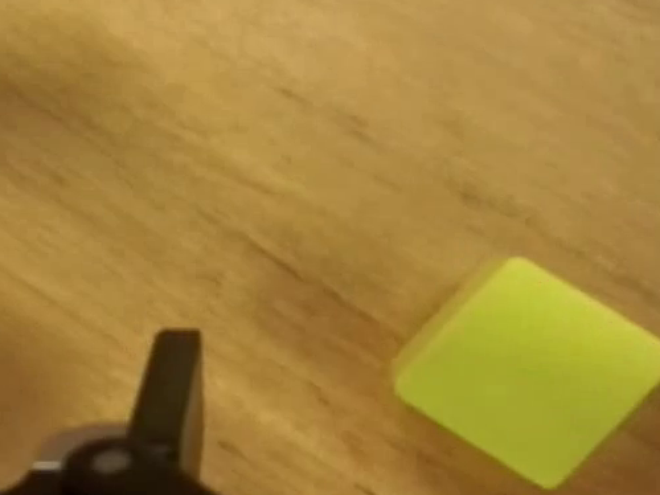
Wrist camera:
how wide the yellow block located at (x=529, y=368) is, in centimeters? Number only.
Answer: 3.1
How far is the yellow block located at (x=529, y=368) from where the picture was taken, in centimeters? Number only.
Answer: 14.4
